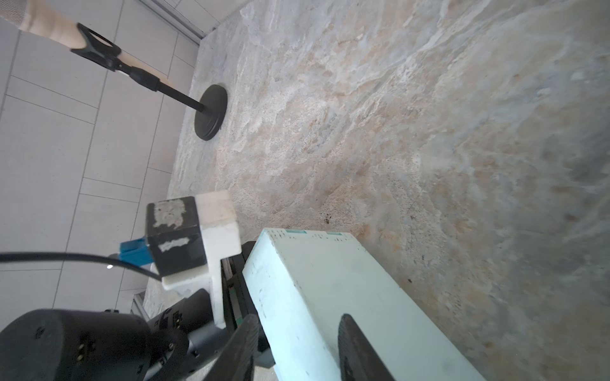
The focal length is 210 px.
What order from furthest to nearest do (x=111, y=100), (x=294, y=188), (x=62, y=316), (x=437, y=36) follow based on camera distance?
(x=111, y=100) > (x=294, y=188) > (x=437, y=36) > (x=62, y=316)

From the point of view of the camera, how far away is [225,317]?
159 mm

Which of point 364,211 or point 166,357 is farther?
point 364,211

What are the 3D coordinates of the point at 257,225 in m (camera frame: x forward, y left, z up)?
(0.331, 0.057, -0.029)

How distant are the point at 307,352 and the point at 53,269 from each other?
2.312ft

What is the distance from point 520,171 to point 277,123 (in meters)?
0.28

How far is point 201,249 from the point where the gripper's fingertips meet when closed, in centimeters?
6.1

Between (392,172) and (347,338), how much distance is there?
17.1cm

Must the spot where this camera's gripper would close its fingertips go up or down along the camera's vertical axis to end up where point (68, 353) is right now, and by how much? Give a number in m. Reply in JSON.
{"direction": "down", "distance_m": 0.018}

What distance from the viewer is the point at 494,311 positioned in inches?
5.95

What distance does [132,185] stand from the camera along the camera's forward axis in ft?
1.94

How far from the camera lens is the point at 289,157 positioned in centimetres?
30.8

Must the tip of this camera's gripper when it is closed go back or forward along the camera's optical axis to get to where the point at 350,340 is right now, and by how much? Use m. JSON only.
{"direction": "back", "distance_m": 0.017}

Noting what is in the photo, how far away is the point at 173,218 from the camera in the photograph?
112 millimetres

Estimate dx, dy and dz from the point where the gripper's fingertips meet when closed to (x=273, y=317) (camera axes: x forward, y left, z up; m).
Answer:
(0.035, 0.012, -0.013)

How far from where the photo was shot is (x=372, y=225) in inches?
8.52

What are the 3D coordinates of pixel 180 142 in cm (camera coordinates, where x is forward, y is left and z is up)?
(58.9, 31.2, 16.2)

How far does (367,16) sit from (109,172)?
25.70 inches

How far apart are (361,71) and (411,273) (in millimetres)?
215

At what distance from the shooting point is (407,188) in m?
0.20

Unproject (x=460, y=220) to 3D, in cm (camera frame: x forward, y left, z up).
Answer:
(17.1, -13.3, -1.2)

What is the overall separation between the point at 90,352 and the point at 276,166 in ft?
0.84

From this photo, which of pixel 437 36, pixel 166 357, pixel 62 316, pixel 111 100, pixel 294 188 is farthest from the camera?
pixel 111 100

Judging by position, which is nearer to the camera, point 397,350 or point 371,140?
point 397,350

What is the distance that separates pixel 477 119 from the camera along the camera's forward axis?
0.17 m

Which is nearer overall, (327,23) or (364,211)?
(364,211)

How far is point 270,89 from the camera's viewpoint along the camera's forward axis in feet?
1.19
